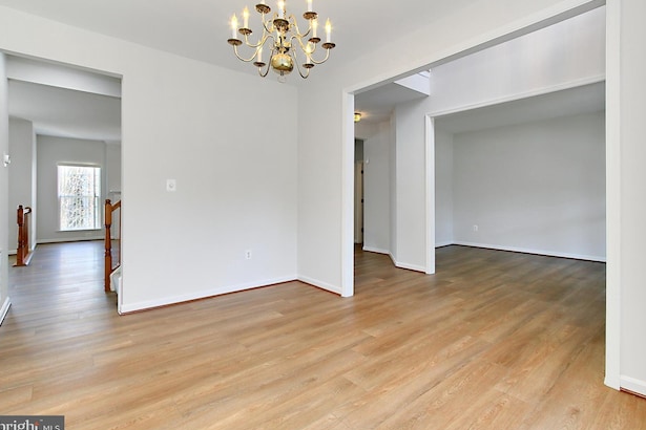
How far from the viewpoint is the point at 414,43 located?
2.88 metres

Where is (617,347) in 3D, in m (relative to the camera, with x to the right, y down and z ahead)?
(1.68, 0.76, 1.83)

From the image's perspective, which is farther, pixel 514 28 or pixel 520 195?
pixel 520 195

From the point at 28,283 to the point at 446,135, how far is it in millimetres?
7918

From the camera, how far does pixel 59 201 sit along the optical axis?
334 inches

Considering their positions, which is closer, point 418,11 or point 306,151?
point 418,11

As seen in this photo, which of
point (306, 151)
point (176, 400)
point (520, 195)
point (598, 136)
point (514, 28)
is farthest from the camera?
point (520, 195)

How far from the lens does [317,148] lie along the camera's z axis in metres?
4.03

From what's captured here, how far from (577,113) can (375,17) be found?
16.5 ft

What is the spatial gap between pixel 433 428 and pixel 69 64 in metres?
3.82

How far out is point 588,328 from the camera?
268 centimetres

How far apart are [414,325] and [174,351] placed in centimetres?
191

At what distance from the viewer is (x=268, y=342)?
250 centimetres

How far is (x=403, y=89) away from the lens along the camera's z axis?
14.9ft

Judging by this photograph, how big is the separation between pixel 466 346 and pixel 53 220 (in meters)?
9.96

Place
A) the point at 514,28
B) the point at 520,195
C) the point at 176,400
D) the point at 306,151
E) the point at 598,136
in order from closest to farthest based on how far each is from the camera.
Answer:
the point at 176,400, the point at 514,28, the point at 306,151, the point at 598,136, the point at 520,195

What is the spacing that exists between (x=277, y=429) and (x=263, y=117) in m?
3.37

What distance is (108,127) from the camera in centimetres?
721

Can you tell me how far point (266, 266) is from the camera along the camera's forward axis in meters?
4.13

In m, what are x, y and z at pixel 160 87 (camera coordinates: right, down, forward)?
(-1.63, -1.28, 3.30)

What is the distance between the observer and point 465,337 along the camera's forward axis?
2.57 m

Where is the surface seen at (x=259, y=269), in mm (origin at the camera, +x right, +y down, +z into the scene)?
(-784, 676, 4077)

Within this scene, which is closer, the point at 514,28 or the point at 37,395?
the point at 37,395
